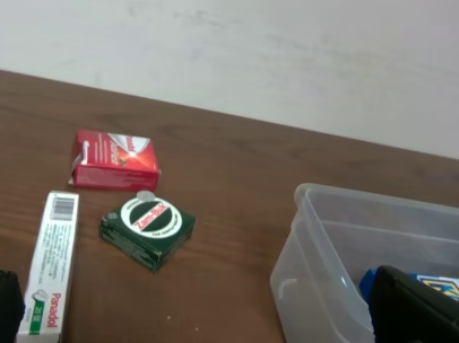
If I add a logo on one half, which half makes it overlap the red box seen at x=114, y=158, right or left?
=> left
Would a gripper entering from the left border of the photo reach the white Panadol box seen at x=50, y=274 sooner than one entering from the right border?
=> yes
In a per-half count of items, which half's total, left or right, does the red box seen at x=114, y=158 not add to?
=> right
